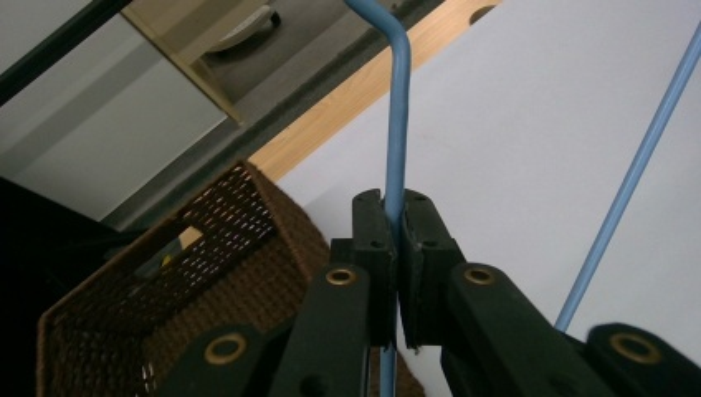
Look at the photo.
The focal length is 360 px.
Prompt: Judging from the image, how far is point <422, 366> from the basket near <207, 265>? (in centimeters) Leave out the unit.
Response: 26.5

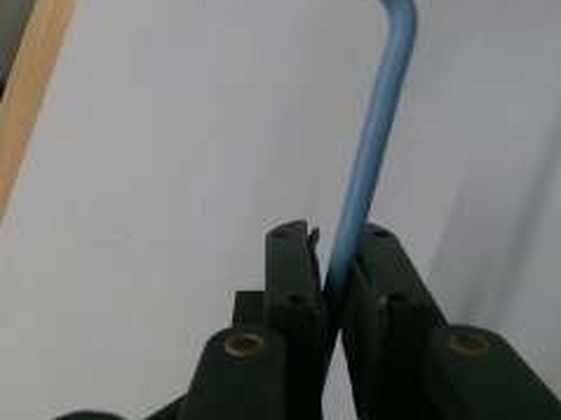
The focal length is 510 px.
Prompt: Judging from the image, how far is point <524, 102> from point <318, 287>? (in centimeters) Leave out the unit.
Response: 9.1

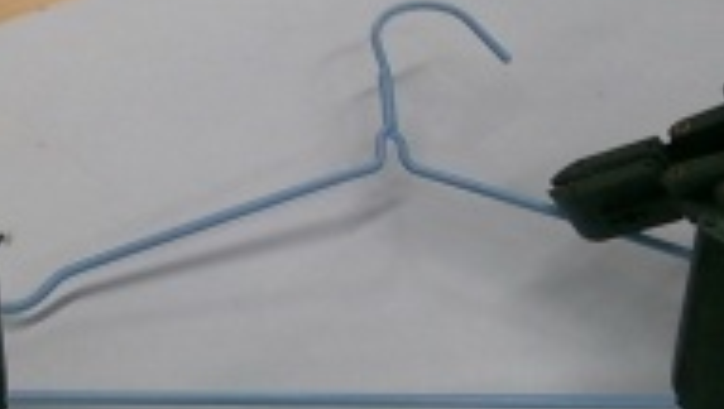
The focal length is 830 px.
Prompt: Judging from the image, how far is the long bottom bar near <343, 399> from point <434, 66>? (in centimeters) Leave out the unit.
Response: 19.7

